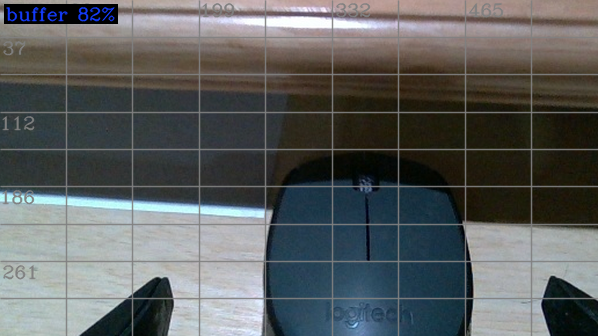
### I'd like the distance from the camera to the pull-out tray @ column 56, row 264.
0.161 meters

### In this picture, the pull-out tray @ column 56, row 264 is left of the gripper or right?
Left

